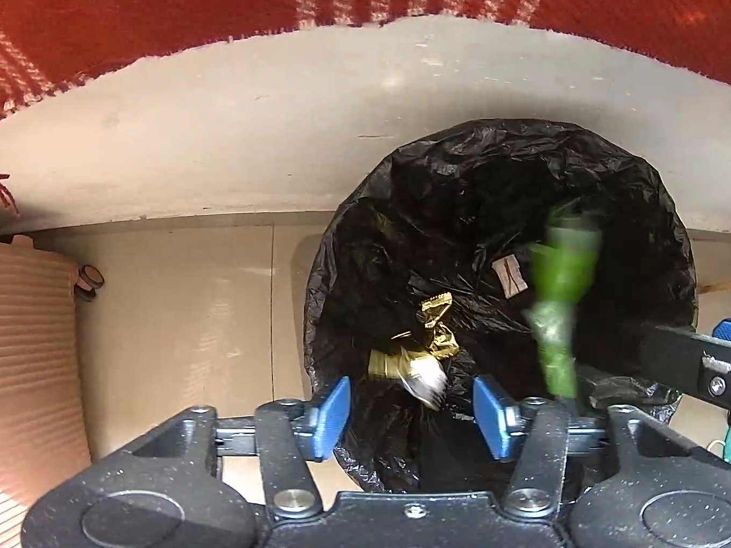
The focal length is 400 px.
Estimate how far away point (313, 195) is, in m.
0.50
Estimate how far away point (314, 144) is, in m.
0.34
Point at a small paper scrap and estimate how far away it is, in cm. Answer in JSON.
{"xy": [510, 276], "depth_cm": 42.2}
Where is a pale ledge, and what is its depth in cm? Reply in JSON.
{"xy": [256, 125], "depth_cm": 29.1}
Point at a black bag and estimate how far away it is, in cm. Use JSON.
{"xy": [659, 206], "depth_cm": 27.1}
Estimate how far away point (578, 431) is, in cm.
9.2
